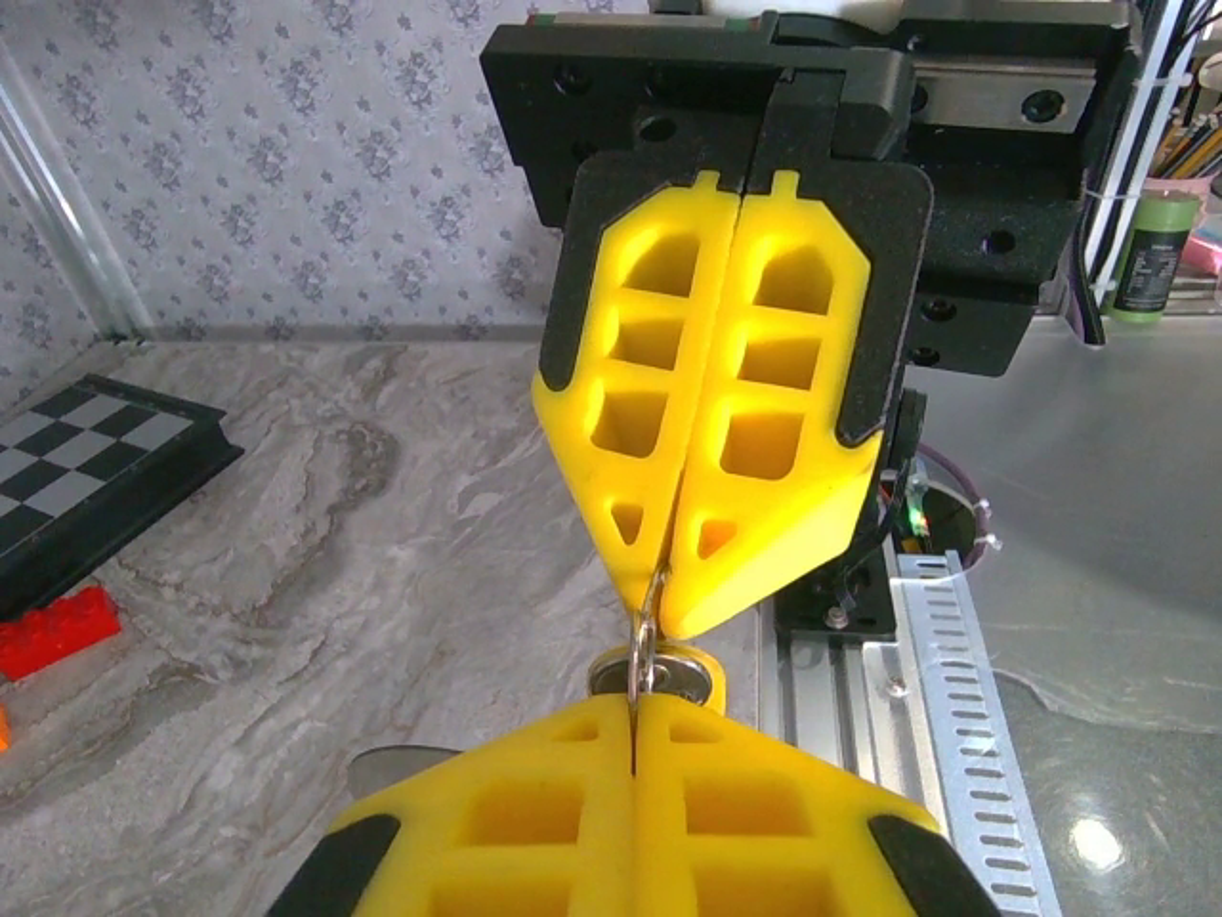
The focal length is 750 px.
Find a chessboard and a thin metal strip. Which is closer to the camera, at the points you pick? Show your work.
Chessboard: at (104, 457), depth ≈ 57.3 cm
Thin metal strip: at (995, 835), depth ≈ 35.0 cm
Comparison: 35.0 < 57.3
Closer to the camera: thin metal strip
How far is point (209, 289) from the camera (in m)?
0.848
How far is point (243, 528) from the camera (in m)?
0.558
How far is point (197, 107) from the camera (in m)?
0.719
